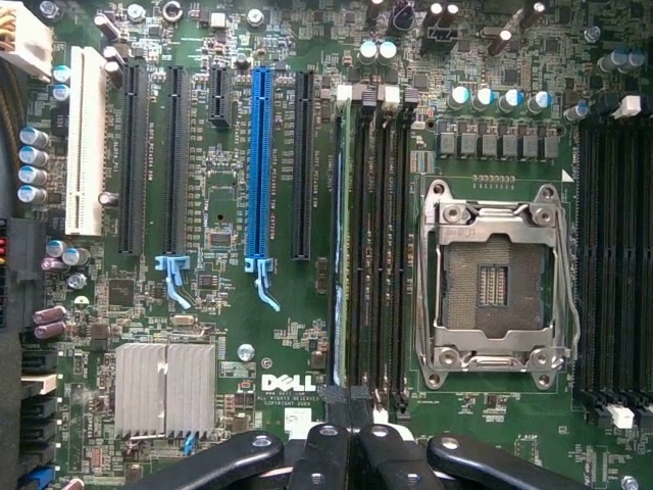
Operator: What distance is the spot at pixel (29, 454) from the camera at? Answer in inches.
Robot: 7.3in
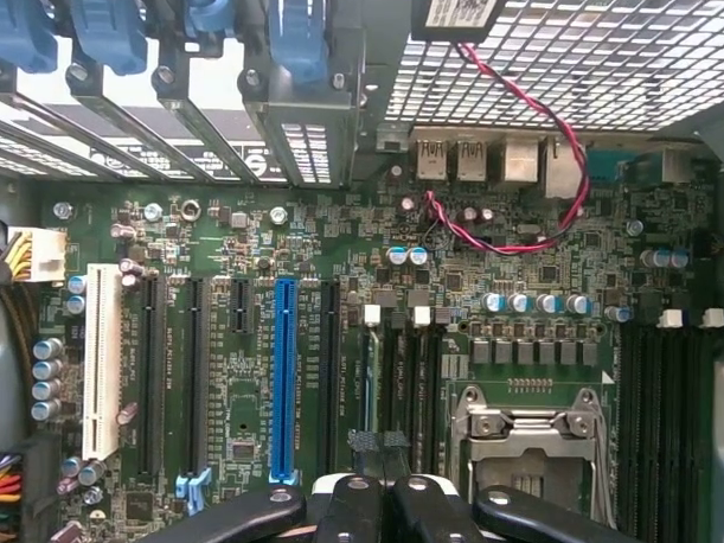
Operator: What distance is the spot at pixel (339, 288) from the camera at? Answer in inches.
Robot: 8.4in
